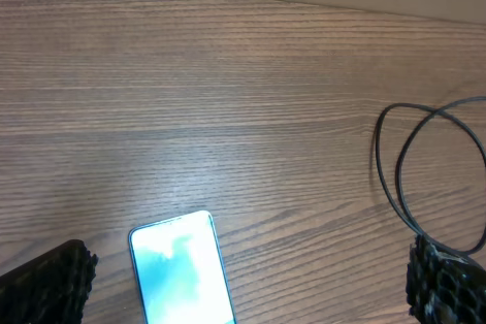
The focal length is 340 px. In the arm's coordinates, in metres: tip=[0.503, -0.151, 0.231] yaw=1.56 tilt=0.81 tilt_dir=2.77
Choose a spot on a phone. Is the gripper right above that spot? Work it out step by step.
Phone: at (175, 252)
Going straight down, the gripper lands at: (163, 242)
Gap right in the picture: about 0.011 m
Gap up in the picture: about -0.009 m
Picture right, in the arm's axes = (cos(yaw), sin(yaw)) = (cos(1.56), sin(1.56)) = (0.011, 1.000)
Picture up, in the arm's axes = (-sin(yaw), cos(yaw)) = (-1.000, 0.011)
Move = gap right * picture right + gap up * picture up = 0.011 * (0.011, 1.000) + (-0.009) * (-1.000, 0.011) = (0.009, 0.011) m
New position = tip + move = (0.503, -0.151) + (0.009, 0.011) = (0.512, -0.140) m
Length of the move = sqrt(0.009^2 + 0.011^2) = 0.014 m
Lined up (within 0.02 m)? 0.014 < 0.02, so yes
